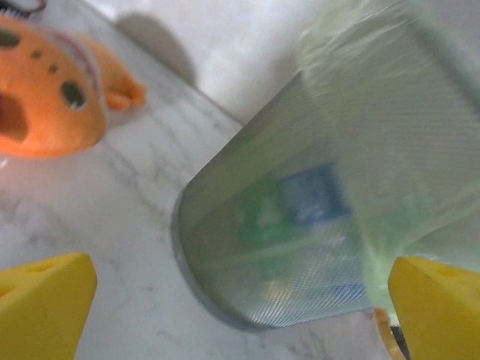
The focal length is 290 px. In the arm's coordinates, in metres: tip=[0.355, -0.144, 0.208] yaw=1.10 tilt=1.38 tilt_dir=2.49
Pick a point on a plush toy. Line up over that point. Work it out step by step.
Plush toy: pixel (45, 112)
Where the gripper would land: below the picture
Gap right in the picture ≈ -0.088 m
Gap up in the picture ≈ 0.134 m
Picture right, in the arm's axes = (cos(yaw), sin(yaw)) = (cos(1.10), sin(1.10)) = (0.454, 0.891)
Picture up, in the arm's axes = (-sin(yaw), cos(yaw)) = (-0.891, 0.454)
Move = gap right × picture right + gap up × picture up = -0.088 × (0.454, 0.891) + 0.134 × (-0.891, 0.454) = (-0.159, -0.018) m
Target = tip + move = (0.355, -0.144) + (-0.159, -0.018) = (0.196, -0.162) m
Length of the move = √((-0.159)² + (-0.018)²) = 0.160 m
Lined up before moving (within 0.02 m)? 0.160 ≥ 0.02, so no
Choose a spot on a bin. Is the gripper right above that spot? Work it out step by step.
Bin: pixel (300, 248)
Where the gripper would land: below the picture
Gap right in the picture ≈ 0.106 m
Gap up in the picture ≈ 0.076 m
Picture right, in the arm's axes = (cos(yaw), sin(yaw)) = (cos(1.10), sin(1.10)) = (0.454, 0.891)
Picture up, in the arm's axes = (-sin(yaw), cos(yaw)) = (-0.891, 0.454)
Move = gap right × picture right + gap up × picture up = 0.106 × (0.454, 0.891) + 0.076 × (-0.891, 0.454) = (-0.020, 0.129) m
Target = tip + move = (0.355, -0.144) + (-0.020, 0.129) = (0.335, -0.015) m
Length of the move = √((-0.020)² + 0.129²) = 0.131 m
Lined up (within 0.02 m)? 0.131 ≥ 0.02, so no
